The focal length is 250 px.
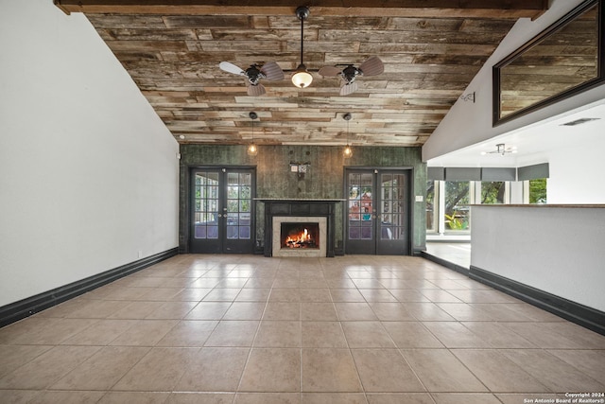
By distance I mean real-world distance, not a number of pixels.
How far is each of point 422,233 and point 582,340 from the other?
12.9ft

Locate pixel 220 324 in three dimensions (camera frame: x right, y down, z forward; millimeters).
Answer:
(-868, 1295, 2646)

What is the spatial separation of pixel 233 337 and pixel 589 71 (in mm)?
4645

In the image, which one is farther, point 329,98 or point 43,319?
point 329,98

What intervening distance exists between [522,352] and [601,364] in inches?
21.3

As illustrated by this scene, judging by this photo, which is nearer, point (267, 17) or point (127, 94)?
point (267, 17)

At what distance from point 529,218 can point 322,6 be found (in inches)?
153

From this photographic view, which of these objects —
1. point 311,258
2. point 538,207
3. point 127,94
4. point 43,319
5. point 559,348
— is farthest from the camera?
point 311,258

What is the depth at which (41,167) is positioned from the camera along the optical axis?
9.64ft

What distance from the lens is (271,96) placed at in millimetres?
4703

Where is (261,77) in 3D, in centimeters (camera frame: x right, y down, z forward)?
(-54, -164, 327)

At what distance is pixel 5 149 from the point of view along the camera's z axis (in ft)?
8.52

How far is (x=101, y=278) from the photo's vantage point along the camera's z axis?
12.4 ft

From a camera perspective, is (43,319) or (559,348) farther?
(43,319)

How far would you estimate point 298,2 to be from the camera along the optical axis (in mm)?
2992

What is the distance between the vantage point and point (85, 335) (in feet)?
7.93

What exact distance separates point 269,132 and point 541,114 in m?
4.67

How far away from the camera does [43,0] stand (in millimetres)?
2988

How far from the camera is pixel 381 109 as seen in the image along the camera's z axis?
502 cm

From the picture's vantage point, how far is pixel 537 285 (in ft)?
10.6

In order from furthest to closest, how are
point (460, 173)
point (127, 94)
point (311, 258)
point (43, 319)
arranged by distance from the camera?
1. point (460, 173)
2. point (311, 258)
3. point (127, 94)
4. point (43, 319)

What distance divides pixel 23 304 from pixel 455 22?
6376 mm

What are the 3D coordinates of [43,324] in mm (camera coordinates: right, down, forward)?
(-2737, 1291, 2639)
